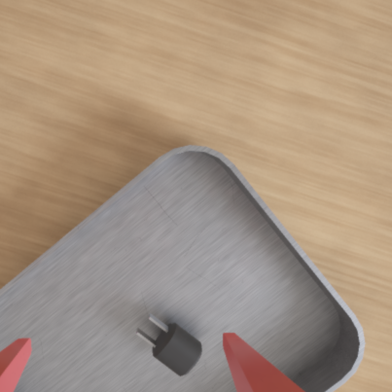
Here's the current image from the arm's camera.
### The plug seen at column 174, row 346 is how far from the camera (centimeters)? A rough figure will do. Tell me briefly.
Depth: 24 cm.

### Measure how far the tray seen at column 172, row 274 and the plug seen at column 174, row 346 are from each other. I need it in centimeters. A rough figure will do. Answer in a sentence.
It's about 4 cm.

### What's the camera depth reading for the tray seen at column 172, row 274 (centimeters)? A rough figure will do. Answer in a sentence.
The camera is 25 cm from the tray seen at column 172, row 274.

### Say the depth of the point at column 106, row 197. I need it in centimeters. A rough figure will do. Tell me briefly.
Somewhere near 25 cm.

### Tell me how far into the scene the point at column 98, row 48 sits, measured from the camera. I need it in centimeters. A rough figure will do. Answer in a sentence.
It's about 24 cm away.

